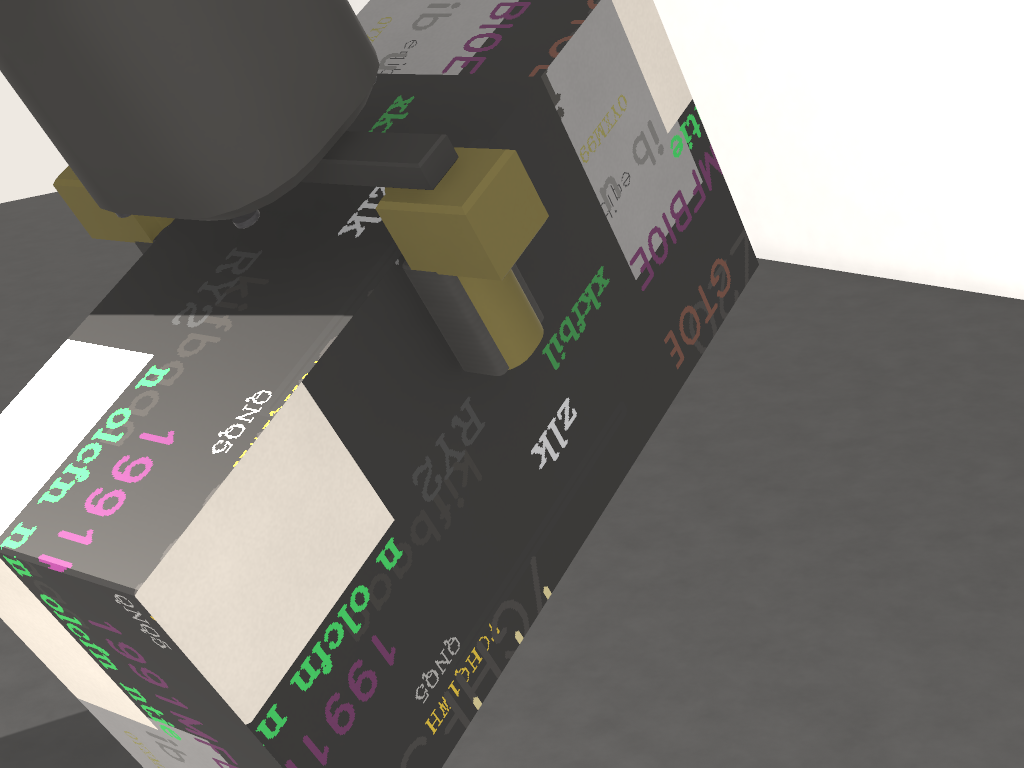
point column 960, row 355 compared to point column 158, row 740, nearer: point column 158, row 740
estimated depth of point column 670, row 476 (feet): 8.4
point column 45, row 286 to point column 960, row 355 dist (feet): 7.5
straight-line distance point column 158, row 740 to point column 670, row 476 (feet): 7.3
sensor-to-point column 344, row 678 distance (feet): 1.0
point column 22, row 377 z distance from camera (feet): 11.3
